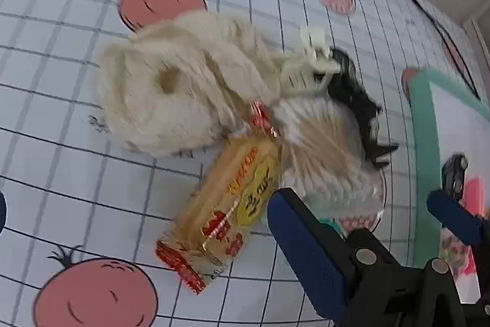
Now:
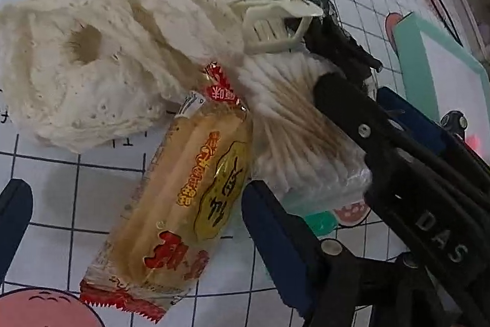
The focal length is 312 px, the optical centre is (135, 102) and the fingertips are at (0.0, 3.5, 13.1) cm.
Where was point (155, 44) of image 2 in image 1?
[218, 85]
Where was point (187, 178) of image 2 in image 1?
[234, 176]
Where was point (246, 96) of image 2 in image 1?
[278, 127]
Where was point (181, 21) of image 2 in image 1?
[238, 70]
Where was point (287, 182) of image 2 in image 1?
[304, 191]
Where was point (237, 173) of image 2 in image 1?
[268, 180]
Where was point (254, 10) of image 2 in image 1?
[290, 64]
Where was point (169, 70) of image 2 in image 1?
[228, 104]
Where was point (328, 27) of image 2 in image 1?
[346, 80]
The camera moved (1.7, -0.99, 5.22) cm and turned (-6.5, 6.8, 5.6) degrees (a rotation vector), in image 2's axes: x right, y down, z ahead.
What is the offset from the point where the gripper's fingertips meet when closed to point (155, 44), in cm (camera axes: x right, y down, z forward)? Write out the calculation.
Match in image 1: (218, 85)
Lens distortion: too large to triangulate
Depth by eye: about 11.8 cm
Right of the camera = (x - centre x) * depth / focal length = (155 - 135) * 11.8 / 312 = 0.8 cm
Down from the camera = (y - centre y) * depth / focal length = (44 - 102) * 11.8 / 312 = -2.2 cm
From the fingertips = (right, down, depth) - fingertips = (0.8, -2.2, 11.8) - (0.0, 3.5, 13.1) = (0.8, -5.7, -1.3) cm
Would the fingertips close on that exact spot? no
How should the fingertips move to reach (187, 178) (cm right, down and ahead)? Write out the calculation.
Match in image 1: (234, 176)
Lens distortion: too large to triangulate
Depth by eye: about 10.4 cm
Right of the camera = (x - centre x) * depth / focal length = (187 - 135) * 10.4 / 312 = 1.7 cm
Down from the camera = (y - centre y) * depth / focal length = (178 - 102) * 10.4 / 312 = 2.5 cm
From the fingertips = (right, down, depth) - fingertips = (1.7, 2.5, 10.4) - (0.0, 3.5, 13.1) = (1.7, -1.0, -2.7) cm
Would the fingertips close on that exact spot? maybe
